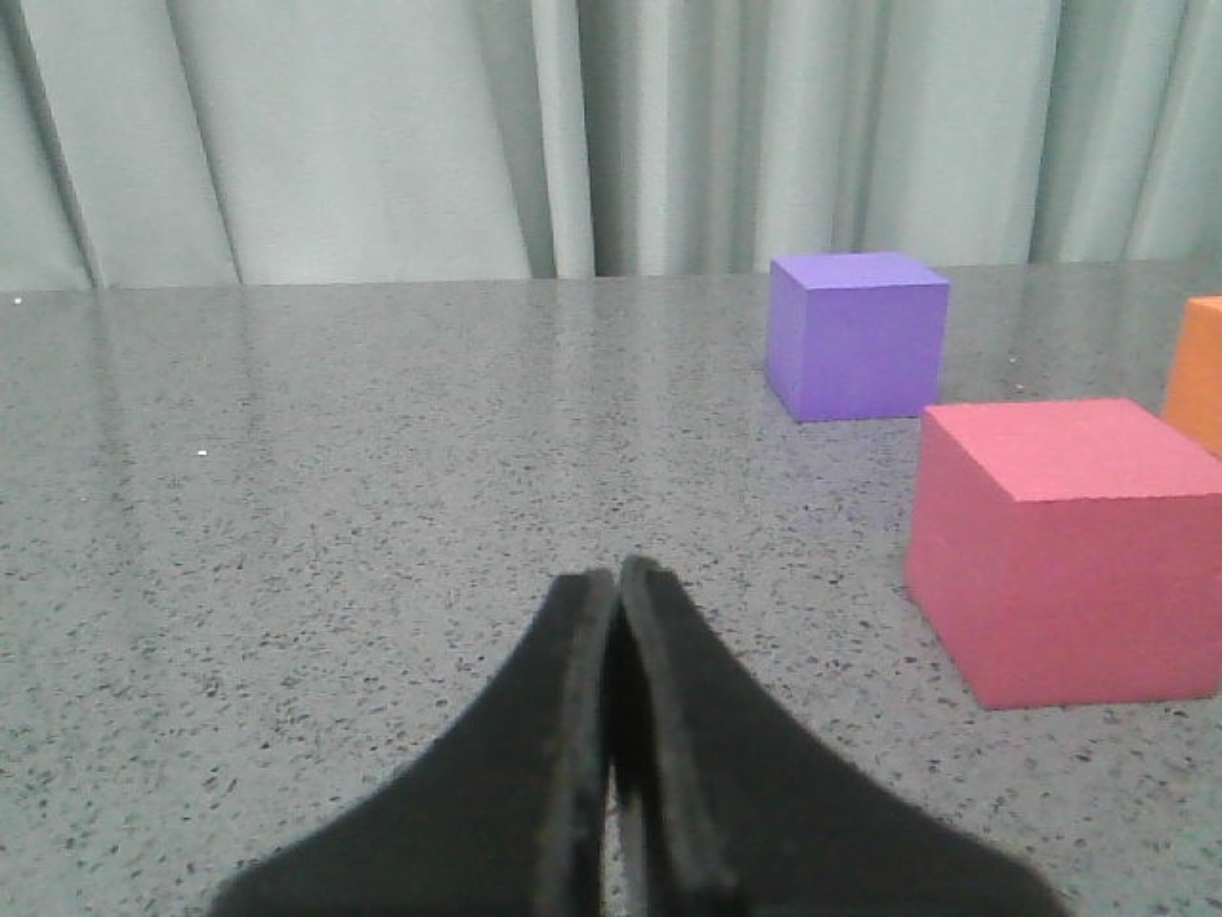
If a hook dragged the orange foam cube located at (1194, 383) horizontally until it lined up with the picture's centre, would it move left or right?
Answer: Left
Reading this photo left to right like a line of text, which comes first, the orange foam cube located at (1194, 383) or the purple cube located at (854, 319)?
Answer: The purple cube
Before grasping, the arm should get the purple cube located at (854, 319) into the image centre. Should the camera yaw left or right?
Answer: Right
